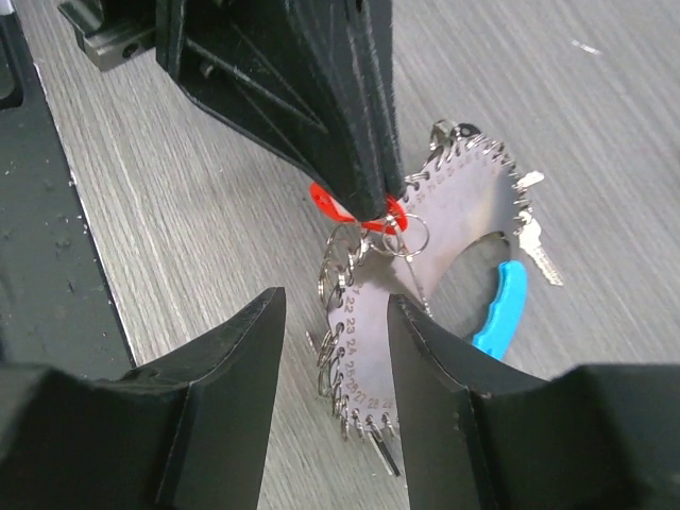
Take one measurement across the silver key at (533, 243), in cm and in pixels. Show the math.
Physical size ≈ 4.9 cm
Edges: (520, 212), (549, 283)
Apparent size = √((549 - 520)² + (283 - 212)²) = 77 px
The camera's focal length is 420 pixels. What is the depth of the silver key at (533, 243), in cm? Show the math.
Distance = focal length · physical size / apparent size = 420 · 4.9 / 77 = 26.7 cm
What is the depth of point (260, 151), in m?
0.26
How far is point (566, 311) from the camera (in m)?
0.26
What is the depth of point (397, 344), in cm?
12.7
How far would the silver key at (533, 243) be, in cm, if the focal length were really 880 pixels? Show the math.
Distance = focal length · physical size / apparent size = 880 · 4.9 / 77 = 56.0 cm
